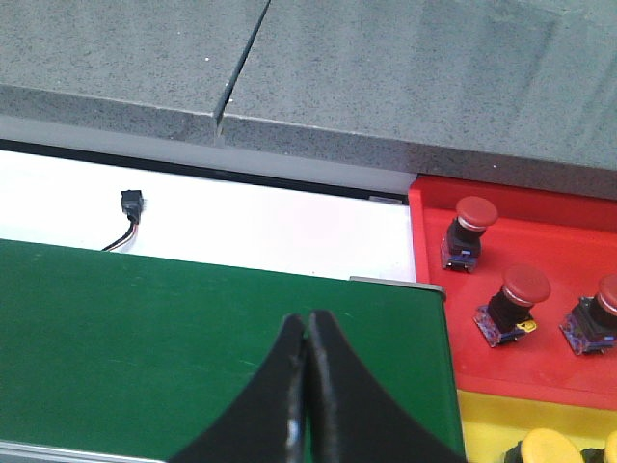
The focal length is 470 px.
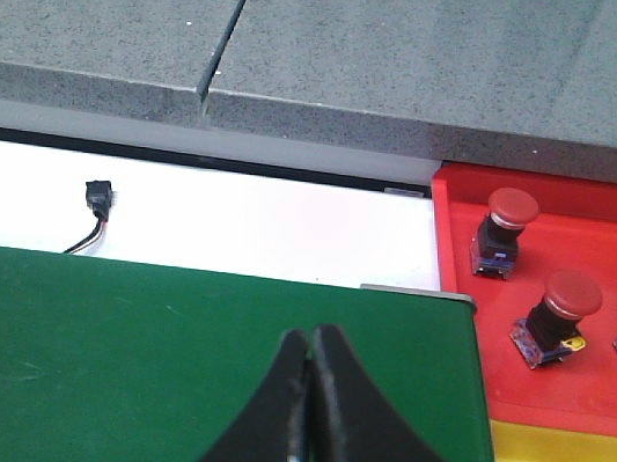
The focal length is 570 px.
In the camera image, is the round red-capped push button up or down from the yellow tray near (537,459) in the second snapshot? Up
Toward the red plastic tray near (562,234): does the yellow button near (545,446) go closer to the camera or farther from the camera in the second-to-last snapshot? Farther
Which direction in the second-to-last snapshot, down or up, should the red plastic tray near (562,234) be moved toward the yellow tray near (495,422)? Down
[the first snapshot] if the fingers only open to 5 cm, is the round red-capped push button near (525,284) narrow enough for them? Yes
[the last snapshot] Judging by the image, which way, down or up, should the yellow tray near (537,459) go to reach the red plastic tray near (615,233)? Up
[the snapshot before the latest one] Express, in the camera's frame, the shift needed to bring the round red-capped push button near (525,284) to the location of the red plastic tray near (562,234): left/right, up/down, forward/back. 11.2 cm to the right, then 3.6 cm up, then 15.5 cm forward
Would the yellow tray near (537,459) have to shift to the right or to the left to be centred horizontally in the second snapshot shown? Left
